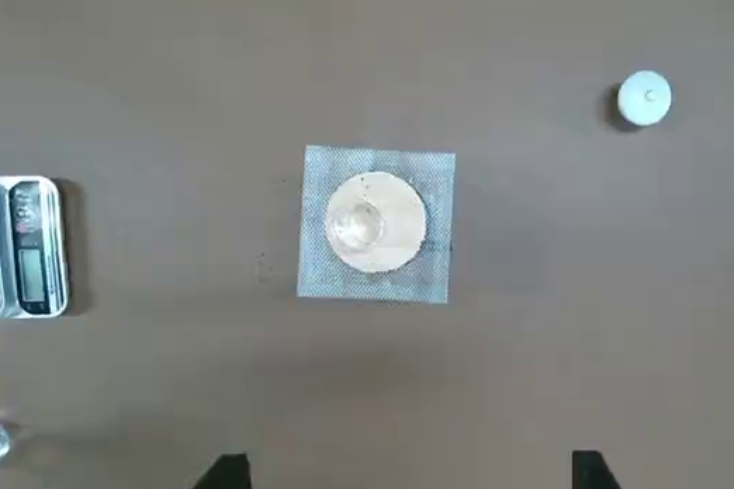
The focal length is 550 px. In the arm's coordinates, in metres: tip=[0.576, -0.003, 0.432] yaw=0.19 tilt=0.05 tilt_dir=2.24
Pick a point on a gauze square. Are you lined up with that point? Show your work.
Gauze square: pixel (428, 277)
Going straight down, the gripper lands at: (445, 303)
Gap right in the image ~ -0.015 m
Gap up in the image ~ 0.023 m
Image right, in the arm's axes = (cos(yaw), sin(yaw)) = (cos(0.19), sin(0.19)) = (0.982, 0.189)
Image up, in the arm's axes = (-sin(yaw), cos(yaw)) = (-0.189, 0.982)
Move = gap right * image right + gap up * image up = -0.015 * (0.982, 0.189) + 0.023 * (-0.189, 0.982) = (-0.019, 0.020) m
New position = tip + move = (0.576, -0.003) + (-0.019, 0.020) = (0.557, 0.017) m
Length of the move = sqrt((-0.019)**2 + 0.020**2) = 0.028 m
Lined up (within 0.02 m)? 0.028 >= 0.02, so no
